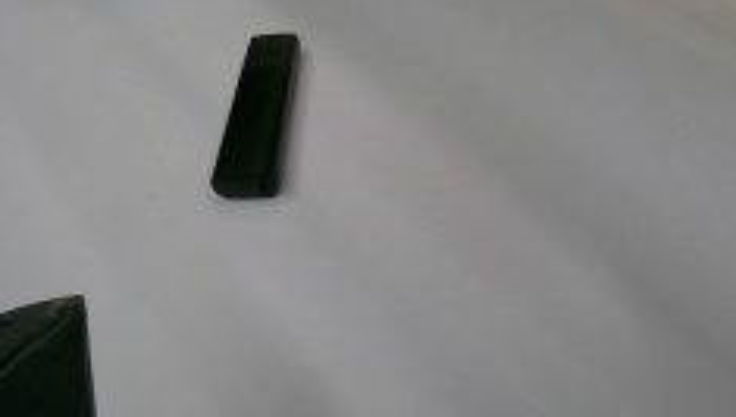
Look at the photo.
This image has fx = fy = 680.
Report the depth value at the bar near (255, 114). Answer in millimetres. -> 198 millimetres
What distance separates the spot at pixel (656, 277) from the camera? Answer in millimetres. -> 159 millimetres
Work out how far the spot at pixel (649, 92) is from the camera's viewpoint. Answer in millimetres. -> 196 millimetres
